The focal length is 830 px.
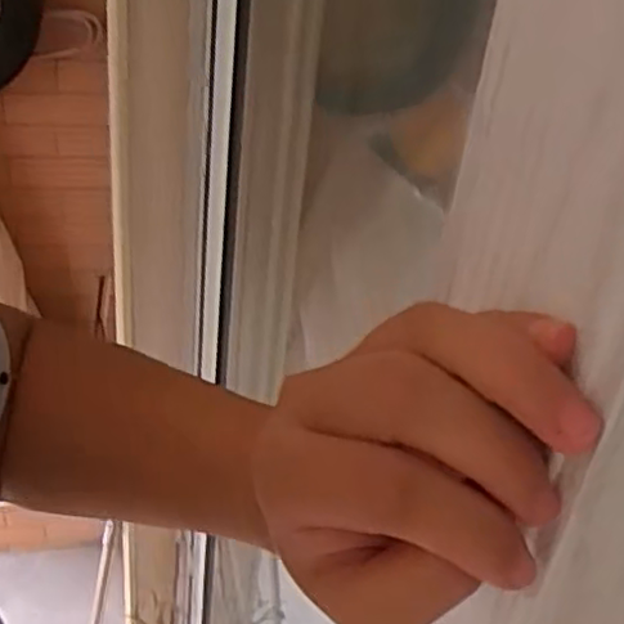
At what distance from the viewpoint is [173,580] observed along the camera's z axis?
42.80 inches

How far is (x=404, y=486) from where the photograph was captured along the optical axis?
17.8cm

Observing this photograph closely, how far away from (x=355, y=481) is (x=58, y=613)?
2.062 metres

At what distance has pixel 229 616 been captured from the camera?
3.625ft

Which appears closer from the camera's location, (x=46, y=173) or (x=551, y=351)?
(x=551, y=351)

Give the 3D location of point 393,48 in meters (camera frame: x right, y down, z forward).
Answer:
(0.140, -0.458, 1.446)

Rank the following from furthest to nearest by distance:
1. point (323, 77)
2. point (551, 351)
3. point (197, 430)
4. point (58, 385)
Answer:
point (323, 77)
point (58, 385)
point (197, 430)
point (551, 351)

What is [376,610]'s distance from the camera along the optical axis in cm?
21.0

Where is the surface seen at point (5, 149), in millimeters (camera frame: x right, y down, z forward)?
(-607, -321, 1611)

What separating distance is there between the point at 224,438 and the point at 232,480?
0.062ft

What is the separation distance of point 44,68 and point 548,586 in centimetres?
155.6

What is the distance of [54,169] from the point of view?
1.667 metres

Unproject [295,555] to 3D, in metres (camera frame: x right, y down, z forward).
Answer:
(-0.004, 0.062, 0.211)

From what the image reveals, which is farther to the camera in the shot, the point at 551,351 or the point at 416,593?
the point at 416,593

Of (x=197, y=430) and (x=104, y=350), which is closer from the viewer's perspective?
(x=197, y=430)

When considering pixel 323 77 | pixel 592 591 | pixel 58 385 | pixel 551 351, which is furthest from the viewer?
pixel 323 77

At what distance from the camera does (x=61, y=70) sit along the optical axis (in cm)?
155.8

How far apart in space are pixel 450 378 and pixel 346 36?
4.485 feet

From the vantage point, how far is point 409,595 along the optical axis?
20.4 centimetres

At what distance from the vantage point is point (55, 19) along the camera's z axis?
4.974 feet

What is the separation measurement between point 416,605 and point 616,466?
6.2 cm

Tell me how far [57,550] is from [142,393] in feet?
7.040

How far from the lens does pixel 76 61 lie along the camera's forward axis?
5.106 feet
